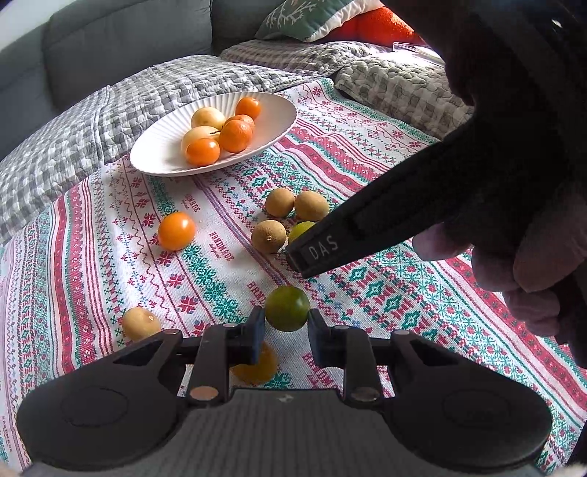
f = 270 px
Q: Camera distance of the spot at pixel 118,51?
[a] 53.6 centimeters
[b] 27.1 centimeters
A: a
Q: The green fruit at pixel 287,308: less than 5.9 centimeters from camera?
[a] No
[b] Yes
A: a
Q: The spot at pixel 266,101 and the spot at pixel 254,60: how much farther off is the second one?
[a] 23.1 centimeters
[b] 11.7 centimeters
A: a
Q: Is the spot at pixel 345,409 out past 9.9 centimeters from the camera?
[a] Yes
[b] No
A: b
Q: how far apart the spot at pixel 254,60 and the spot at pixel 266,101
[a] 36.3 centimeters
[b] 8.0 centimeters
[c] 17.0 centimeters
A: a
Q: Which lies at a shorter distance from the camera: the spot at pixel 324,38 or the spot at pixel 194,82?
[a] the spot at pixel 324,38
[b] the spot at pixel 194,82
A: b
